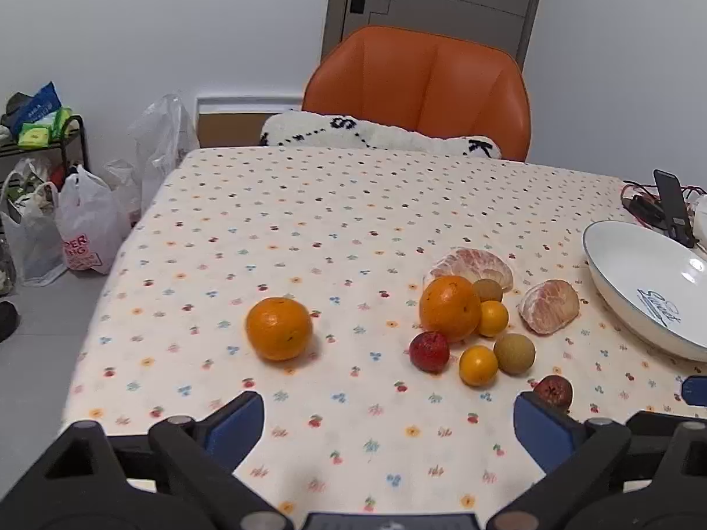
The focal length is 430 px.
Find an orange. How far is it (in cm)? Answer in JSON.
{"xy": [277, 321], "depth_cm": 23.4}
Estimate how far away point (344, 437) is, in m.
0.217
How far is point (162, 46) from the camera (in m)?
1.286
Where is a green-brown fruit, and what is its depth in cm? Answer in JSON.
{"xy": [516, 353], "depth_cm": 26.3}
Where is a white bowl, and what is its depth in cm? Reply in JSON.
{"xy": [671, 298], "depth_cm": 37.7}
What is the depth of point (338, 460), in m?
0.205
